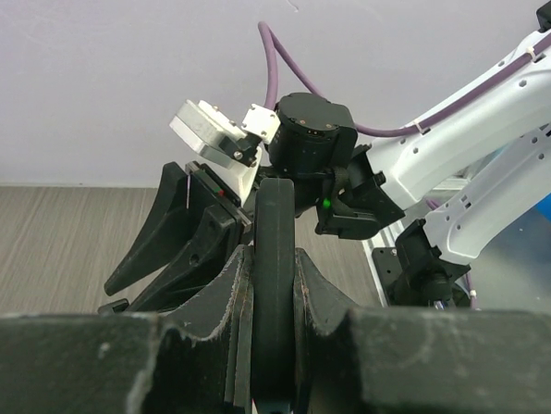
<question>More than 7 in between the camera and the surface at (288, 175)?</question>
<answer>Yes</answer>
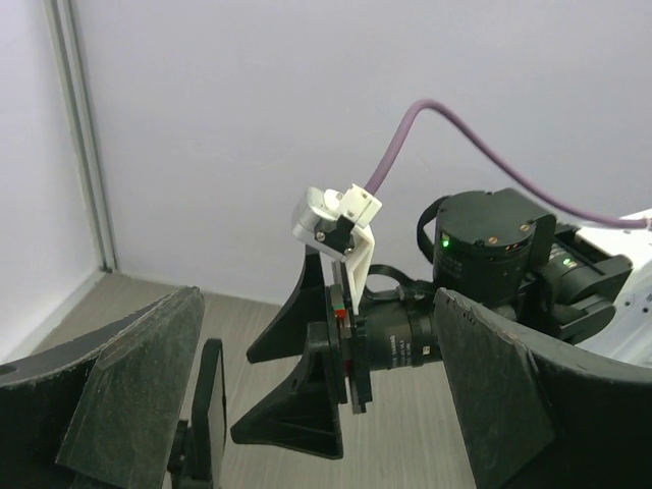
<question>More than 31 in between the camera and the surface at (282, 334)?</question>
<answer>No</answer>
